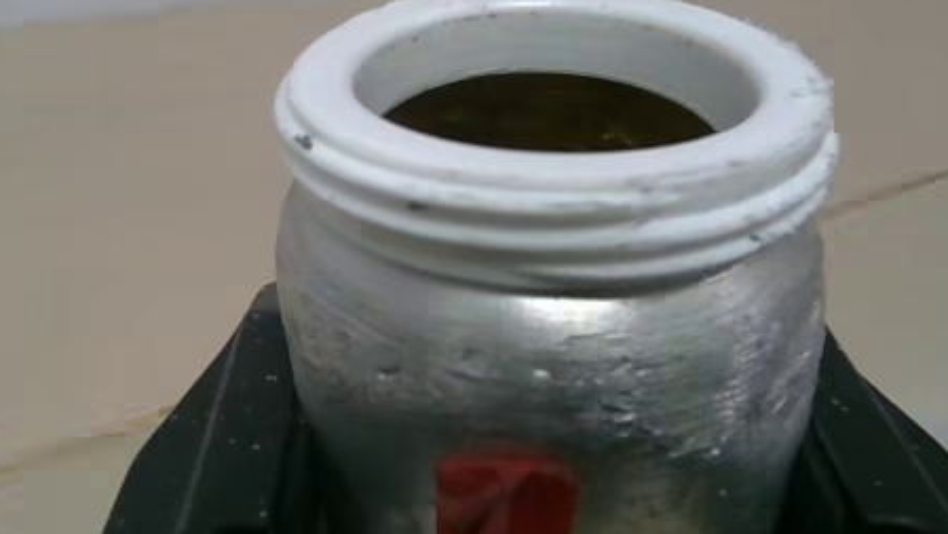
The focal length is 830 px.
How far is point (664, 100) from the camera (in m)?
0.072
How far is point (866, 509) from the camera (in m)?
0.059
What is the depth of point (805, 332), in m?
0.060
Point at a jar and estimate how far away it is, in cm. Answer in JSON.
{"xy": [558, 349], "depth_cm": 5.5}
